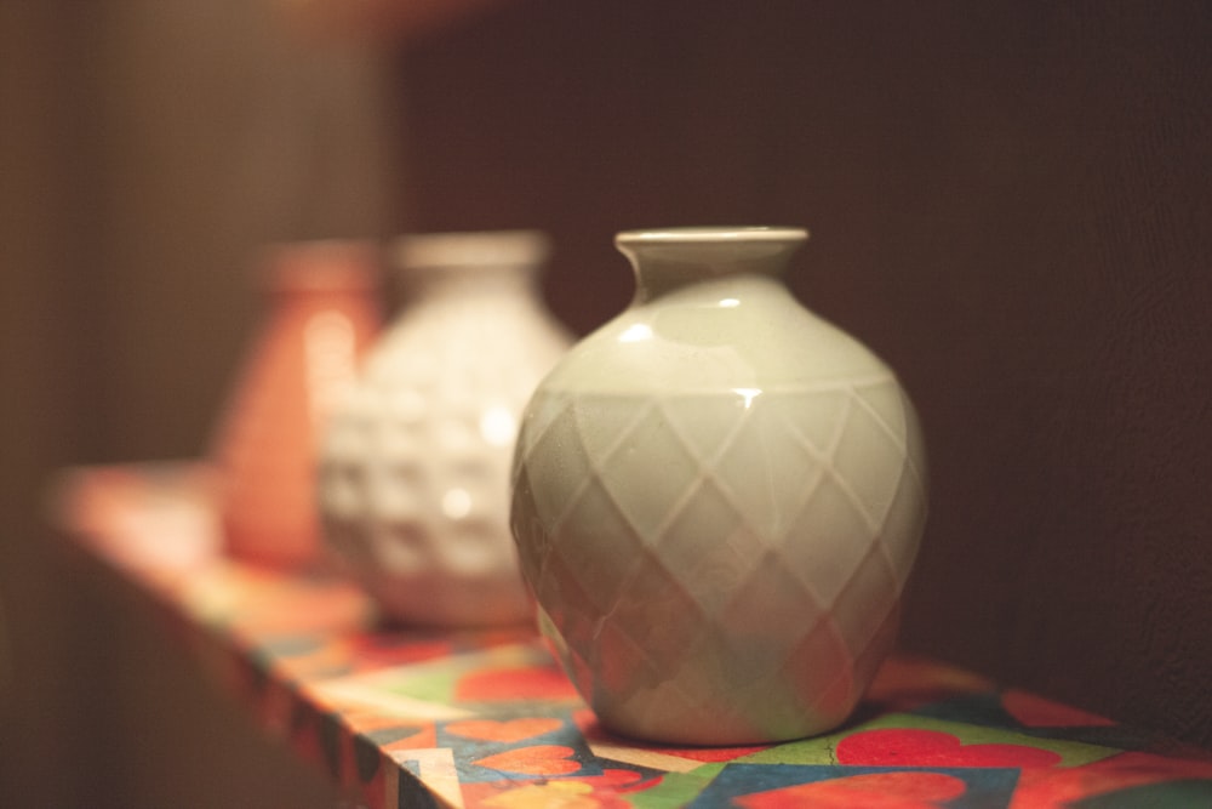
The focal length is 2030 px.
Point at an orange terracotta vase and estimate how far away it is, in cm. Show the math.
Location: (291, 397)
Edge pixels: (250, 559), (332, 241)
Span in pixels = √((332 - 250)² + (559 - 241)²) = 328 px
Actual span ≈ 11.8 cm
Distance from the camera = focal length · actual span / span in pixels = 2030 · 11.8 / 328 = 73.0 cm
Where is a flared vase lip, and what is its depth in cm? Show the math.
Location: (714, 234)
Edge pixels: (615, 237), (806, 232)
Span in pixels = √((806 - 615)² + (237 - 232)²) = 191 px
Actual span ≈ 4.5 cm
Distance from the camera = focal length · actual span / span in pixels = 2030 · 4.5 / 191 = 47.8 cm
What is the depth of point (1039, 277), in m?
0.499
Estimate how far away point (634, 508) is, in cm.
45.2
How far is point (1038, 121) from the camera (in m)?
0.497
